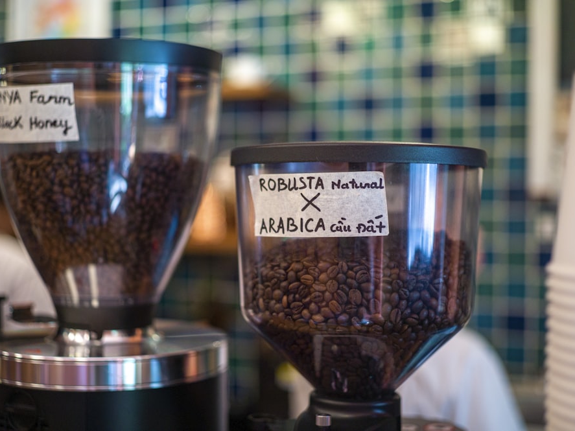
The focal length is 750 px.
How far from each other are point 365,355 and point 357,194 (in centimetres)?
14

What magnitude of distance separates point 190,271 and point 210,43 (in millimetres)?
1060

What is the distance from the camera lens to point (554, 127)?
113 inches

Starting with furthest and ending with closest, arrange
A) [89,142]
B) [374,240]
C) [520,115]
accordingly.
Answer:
[520,115] → [89,142] → [374,240]

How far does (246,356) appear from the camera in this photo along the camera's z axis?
341 cm

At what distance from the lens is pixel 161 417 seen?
0.71 m

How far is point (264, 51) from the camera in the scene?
335 cm

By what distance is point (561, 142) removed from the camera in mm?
2856

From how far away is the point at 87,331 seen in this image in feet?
2.50

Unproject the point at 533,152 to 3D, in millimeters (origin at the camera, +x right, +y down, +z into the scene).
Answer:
(943, -241, 2899)

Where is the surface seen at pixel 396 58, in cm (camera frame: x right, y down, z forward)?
(45, -65, 311)

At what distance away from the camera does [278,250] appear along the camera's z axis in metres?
0.62

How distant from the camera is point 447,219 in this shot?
0.63 metres

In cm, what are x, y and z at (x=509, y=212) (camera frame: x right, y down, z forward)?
(87, -1, 297)

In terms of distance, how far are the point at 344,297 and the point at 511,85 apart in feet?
8.40

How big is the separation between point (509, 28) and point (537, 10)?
4.8 inches

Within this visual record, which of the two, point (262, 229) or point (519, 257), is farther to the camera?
point (519, 257)

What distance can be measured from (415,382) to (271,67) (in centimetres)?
175

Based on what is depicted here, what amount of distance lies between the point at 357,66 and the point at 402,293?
8.77 feet

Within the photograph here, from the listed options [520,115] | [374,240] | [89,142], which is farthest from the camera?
[520,115]

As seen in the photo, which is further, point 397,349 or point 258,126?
point 258,126

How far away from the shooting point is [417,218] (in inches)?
23.9
